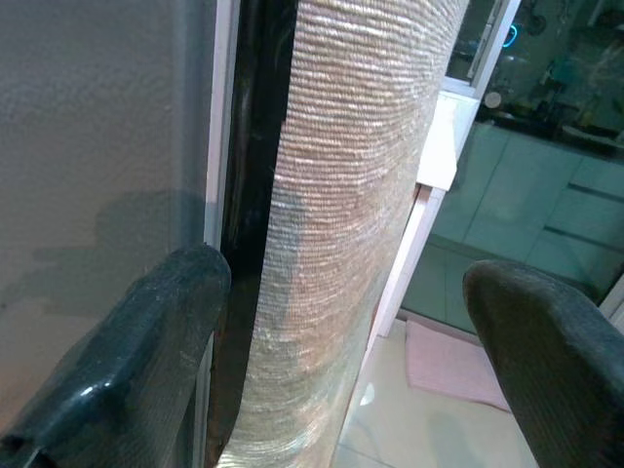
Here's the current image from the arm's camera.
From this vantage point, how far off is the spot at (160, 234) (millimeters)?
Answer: Somewhere near 113 millimeters.
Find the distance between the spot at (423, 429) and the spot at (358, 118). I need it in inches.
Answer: The distance is about 44.0 inches.
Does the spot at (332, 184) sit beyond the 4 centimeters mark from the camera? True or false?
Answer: true
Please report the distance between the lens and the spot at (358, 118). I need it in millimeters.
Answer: About 90 millimeters from the camera.
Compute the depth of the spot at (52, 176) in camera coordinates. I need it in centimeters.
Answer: Estimated at 10.4 centimeters.
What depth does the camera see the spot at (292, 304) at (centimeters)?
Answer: It's roughly 11.4 centimeters from the lens.
